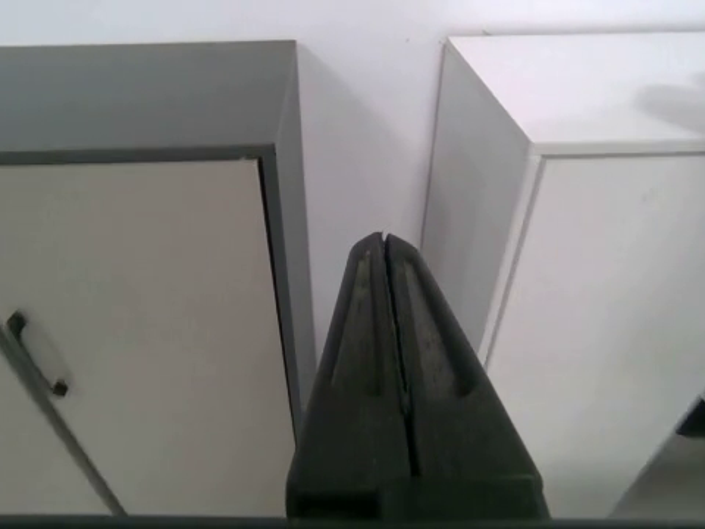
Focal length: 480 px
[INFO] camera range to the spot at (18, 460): 51.6 cm.
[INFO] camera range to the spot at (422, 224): 65.8 cm.
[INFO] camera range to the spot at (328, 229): 65.8 cm.
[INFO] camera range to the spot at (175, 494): 57.5 cm.
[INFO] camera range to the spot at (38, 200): 31.4 cm.
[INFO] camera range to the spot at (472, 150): 42.9 cm.
